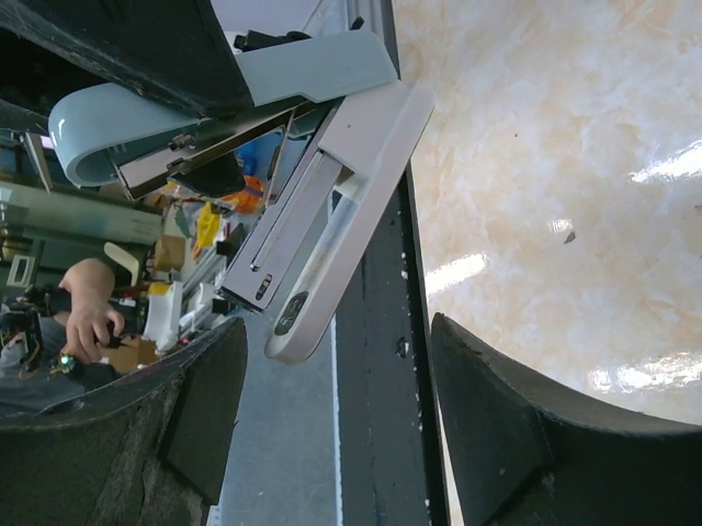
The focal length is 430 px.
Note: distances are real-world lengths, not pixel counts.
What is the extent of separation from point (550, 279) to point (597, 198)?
55 millimetres

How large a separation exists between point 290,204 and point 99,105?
5.6 centimetres

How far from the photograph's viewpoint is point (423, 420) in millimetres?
342

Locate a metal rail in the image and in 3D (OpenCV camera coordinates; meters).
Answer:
[286,219], at (-0.020, -0.015, 0.134)

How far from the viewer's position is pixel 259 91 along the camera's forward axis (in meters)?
0.118

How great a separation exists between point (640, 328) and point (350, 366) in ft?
0.875

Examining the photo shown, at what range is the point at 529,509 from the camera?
0.072 meters

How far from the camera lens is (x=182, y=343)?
980 mm

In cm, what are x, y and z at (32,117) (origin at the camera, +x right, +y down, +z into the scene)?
(-10.1, -4.7, 13.5)

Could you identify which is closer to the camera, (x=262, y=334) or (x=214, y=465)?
(x=214, y=465)

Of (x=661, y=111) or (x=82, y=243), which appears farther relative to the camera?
(x=82, y=243)

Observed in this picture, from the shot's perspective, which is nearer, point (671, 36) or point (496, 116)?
point (671, 36)

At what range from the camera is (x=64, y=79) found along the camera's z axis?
0.136 metres

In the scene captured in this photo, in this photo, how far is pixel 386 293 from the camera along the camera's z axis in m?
0.404

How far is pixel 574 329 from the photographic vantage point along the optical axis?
0.822 feet

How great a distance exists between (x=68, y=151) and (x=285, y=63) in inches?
2.46

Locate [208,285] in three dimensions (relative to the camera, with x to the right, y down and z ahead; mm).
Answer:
(-301, 40, 911)

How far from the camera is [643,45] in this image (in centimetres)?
24.3
